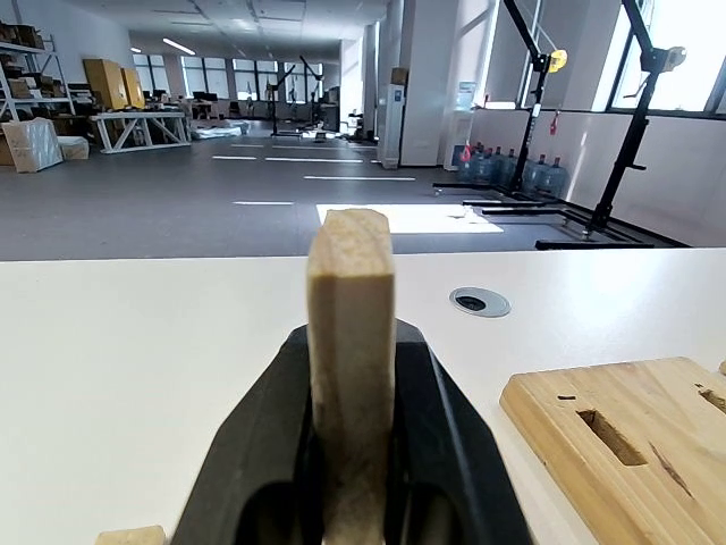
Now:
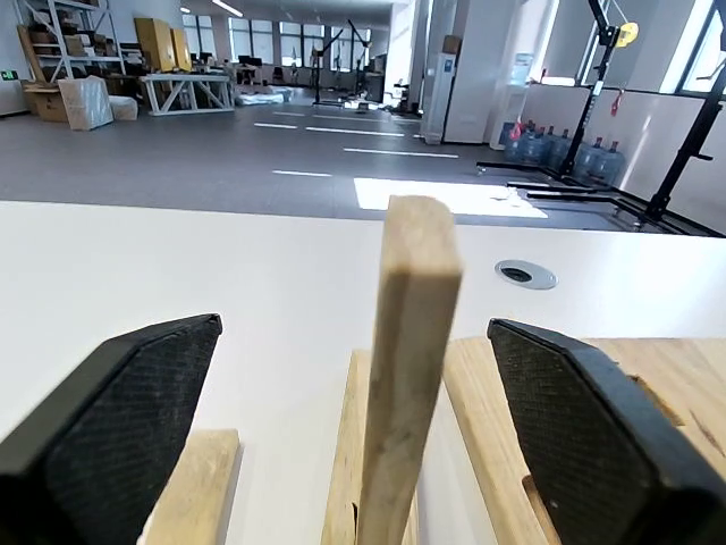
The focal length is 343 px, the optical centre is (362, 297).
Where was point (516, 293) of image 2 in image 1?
[471, 323]
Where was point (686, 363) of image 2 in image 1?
[641, 390]
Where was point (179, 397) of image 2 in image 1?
on the gripper
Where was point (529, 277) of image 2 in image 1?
[483, 305]
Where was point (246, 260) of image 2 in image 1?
[188, 311]
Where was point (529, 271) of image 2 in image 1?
[483, 299]
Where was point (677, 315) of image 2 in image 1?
[628, 332]
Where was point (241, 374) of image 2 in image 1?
[172, 453]
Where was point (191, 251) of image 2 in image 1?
[125, 306]
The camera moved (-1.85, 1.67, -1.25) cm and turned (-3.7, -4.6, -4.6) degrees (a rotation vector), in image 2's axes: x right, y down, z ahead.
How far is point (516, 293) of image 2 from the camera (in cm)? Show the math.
In image 1: (471, 323)
Lens distortion: small
Without the rotation = (471, 323) rotated by (3.7, 4.6, 4.6) degrees = (500, 311)
Parallax in y = 311 - 293 = 18 px
Pixels from centre = 311 - 297 = 14 px
Depth = (focal length * move down - pixels from centre * move ahead) / parallax = (343 * 1.67 - 14 * (-1.25)) / 18 = (572.81 - (-17.5)) / 18 = 590.31 / 18 = 32.8 cm
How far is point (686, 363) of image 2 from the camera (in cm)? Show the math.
In image 1: (641, 390)
Lens distortion: small
Without the rotation = (641, 390) rotated by (3.7, 4.6, 4.6) degrees = (676, 397)
Parallax in y = 397 - 363 = 34 px
Pixels from centre = 397 - 297 = 100 px
Depth = (focal length * move down - pixels from centre * move ahead) / parallax = (343 * 1.67 - 100 * (-1.25)) / 34 = (572.81 - (-125)) / 34 = 697.81 / 34 = 20.5 cm
